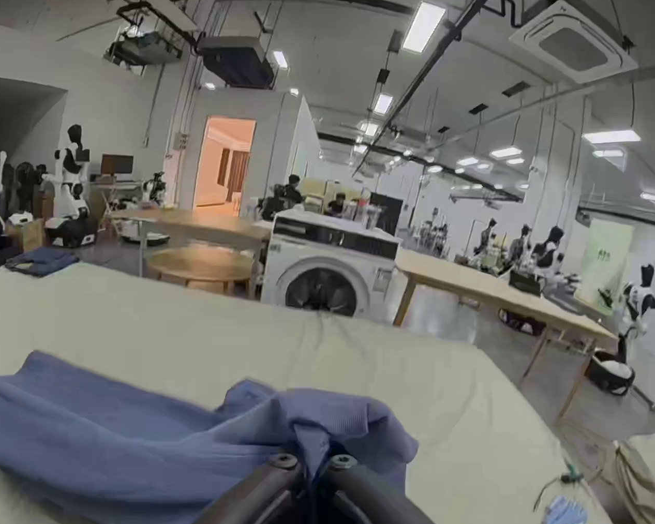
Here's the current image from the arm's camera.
Question: By what amount is the spot at pixel (401,138) deeper than the spot at pixel (63,241)? Tell me briefly.
Answer: by 526 centimeters

Question: In three-dimensional space, how far apart are the spot at pixel (63,241) and the spot at pixel (122,118)? Tell me briefly.
Answer: They're about 326 centimeters apart.

Question: From the camera, how far is the spot at pixel (122,118)? Tell me briefly.
Answer: Somewhere near 447 centimeters.

Question: need distance the spot at pixel (548,152) to the spot at pixel (233,200)
Tell me briefly.
Answer: I get 740 centimeters.

Question: Is the spot at pixel (429,465) farther from the camera than the spot at pixel (233,200)?
Answer: no

Question: The spot at pixel (401,138) and the spot at pixel (429,465): distance? Tell me briefly.
Answer: Roughly 867 centimeters in a straight line.

